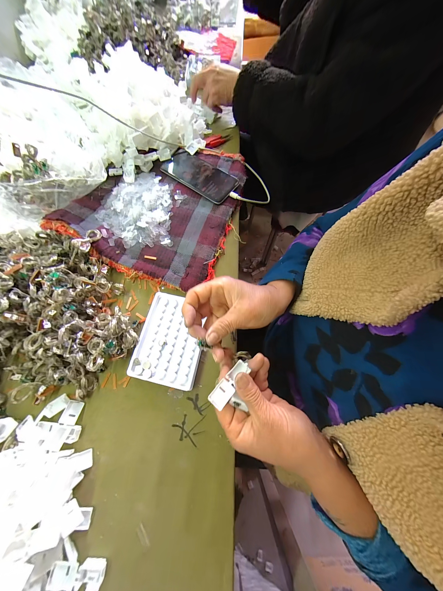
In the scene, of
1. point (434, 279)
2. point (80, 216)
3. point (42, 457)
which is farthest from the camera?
point (80, 216)

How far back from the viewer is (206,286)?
0.761 ft

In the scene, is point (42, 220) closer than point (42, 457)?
No

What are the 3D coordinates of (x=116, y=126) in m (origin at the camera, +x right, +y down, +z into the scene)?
(-0.210, -0.336, 0.387)

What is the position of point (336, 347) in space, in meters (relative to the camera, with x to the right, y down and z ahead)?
(0.138, 0.063, 0.234)

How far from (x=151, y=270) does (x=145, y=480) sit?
0.291 metres

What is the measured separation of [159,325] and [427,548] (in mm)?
329

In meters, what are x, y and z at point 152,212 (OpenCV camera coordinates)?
(-0.131, -0.158, 0.370)

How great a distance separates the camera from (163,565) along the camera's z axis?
218 millimetres

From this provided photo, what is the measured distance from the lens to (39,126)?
46.3 cm

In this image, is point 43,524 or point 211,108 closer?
point 43,524

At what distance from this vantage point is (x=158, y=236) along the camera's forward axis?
14.07 inches

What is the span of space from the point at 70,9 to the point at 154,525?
131.3 cm

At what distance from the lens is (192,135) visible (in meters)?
0.429

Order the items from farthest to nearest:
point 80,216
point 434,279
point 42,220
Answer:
point 80,216, point 42,220, point 434,279

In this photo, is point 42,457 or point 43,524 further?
point 42,457

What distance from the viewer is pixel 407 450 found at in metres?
0.165

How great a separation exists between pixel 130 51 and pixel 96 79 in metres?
0.104

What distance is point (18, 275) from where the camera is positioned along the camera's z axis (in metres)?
0.272

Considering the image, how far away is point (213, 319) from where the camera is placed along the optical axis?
9.92 inches

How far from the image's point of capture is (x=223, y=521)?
228mm

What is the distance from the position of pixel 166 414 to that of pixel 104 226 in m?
0.340

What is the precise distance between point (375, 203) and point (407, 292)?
0.097 metres
